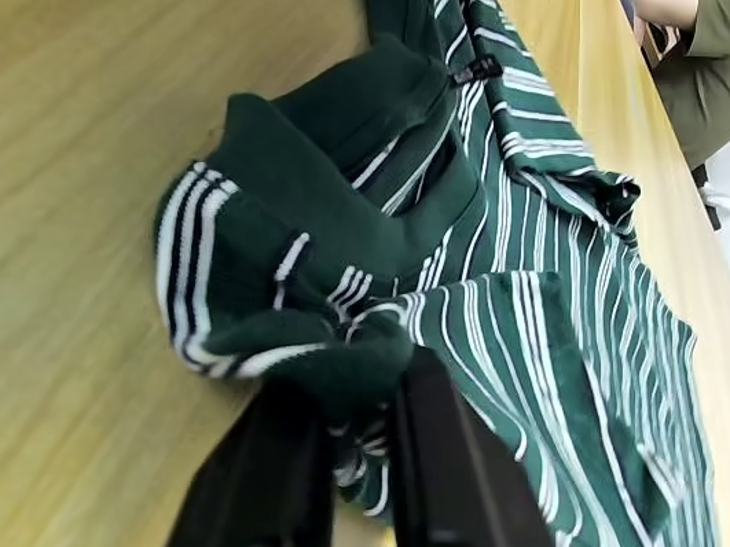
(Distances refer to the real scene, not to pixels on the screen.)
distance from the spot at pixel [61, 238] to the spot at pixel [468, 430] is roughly 8 centimetres
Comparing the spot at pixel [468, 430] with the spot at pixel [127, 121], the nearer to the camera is the spot at pixel [468, 430].
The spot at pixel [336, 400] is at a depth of 7 centimetres.
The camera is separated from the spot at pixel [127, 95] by 10 centimetres.
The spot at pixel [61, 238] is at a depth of 8 centimetres.
